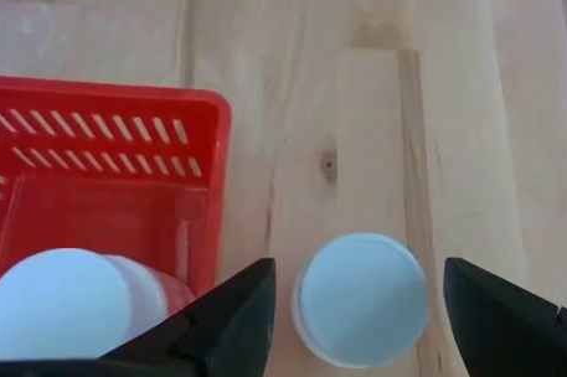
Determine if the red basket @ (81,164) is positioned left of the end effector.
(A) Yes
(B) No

A

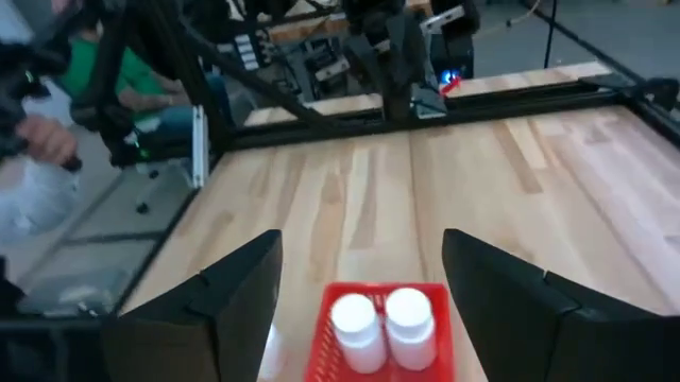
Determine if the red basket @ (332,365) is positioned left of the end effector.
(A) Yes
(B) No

A

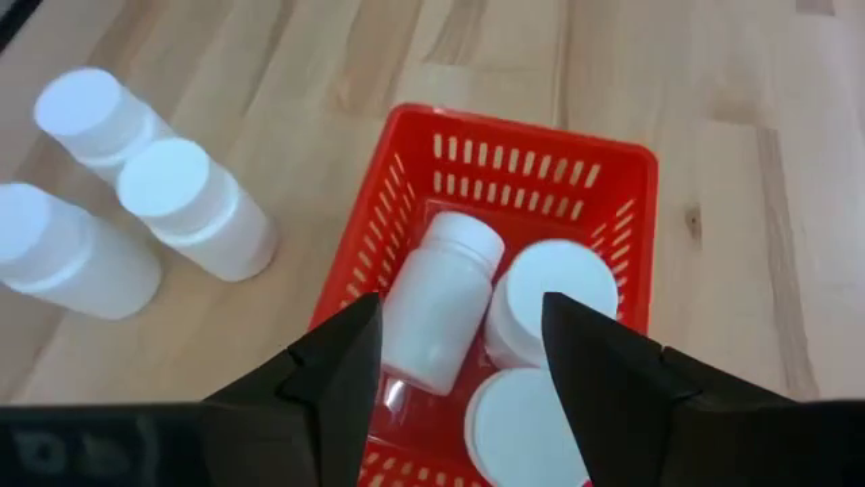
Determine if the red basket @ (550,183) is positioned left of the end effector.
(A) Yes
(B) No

B

